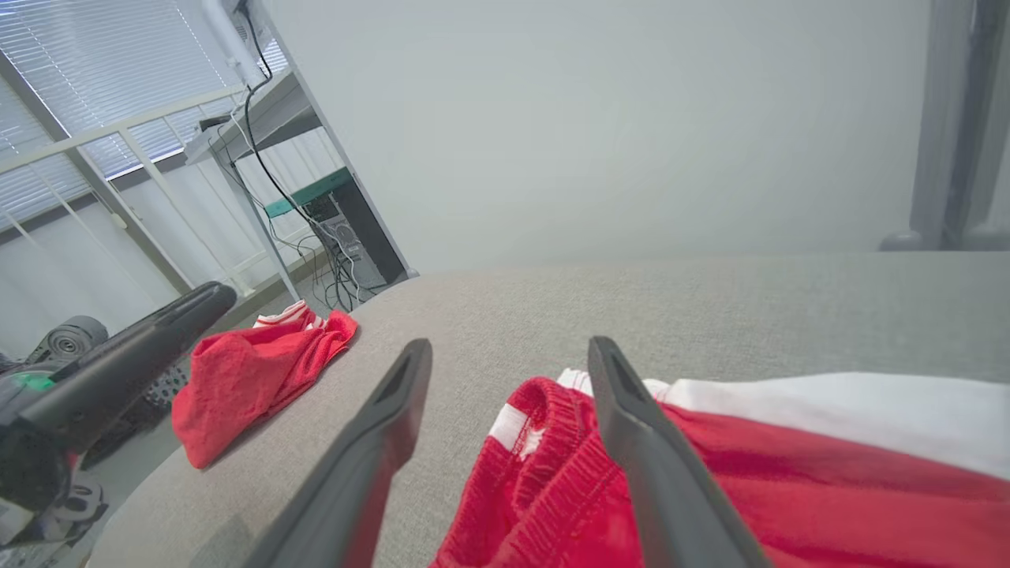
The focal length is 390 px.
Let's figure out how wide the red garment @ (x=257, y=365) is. 8.5 centimeters
